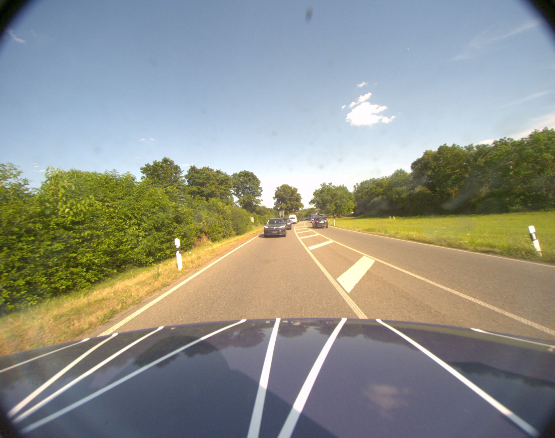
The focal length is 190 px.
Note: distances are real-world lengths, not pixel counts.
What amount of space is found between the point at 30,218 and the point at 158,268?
4269 mm

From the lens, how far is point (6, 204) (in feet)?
14.0

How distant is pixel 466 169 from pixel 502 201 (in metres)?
12.7

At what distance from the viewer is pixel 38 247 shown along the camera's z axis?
4.21 m

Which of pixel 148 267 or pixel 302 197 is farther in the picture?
pixel 302 197

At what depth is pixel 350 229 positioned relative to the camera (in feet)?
74.1

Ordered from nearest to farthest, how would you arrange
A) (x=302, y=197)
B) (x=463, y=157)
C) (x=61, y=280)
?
1. (x=61, y=280)
2. (x=463, y=157)
3. (x=302, y=197)

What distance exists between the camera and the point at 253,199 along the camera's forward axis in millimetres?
57892

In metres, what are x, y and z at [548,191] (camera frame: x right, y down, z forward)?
(50.88, -5.49, 36.70)

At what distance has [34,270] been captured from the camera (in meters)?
4.08

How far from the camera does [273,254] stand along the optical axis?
29.8ft

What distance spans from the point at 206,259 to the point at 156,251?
1.85 meters

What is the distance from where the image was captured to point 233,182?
57.5 meters

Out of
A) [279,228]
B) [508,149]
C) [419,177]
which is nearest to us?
[279,228]

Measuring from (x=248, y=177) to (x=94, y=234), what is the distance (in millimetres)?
54365

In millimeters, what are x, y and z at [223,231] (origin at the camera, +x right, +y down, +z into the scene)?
(-4634, 870, 16386)

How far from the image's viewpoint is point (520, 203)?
3394 centimetres

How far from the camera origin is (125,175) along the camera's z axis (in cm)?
706

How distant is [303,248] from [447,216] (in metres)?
44.4

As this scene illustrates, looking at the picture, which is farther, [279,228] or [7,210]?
[279,228]

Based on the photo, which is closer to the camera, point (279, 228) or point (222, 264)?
point (222, 264)

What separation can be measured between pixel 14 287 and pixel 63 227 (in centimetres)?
147

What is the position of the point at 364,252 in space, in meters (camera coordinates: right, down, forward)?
(3.78, 1.40, 8.62)
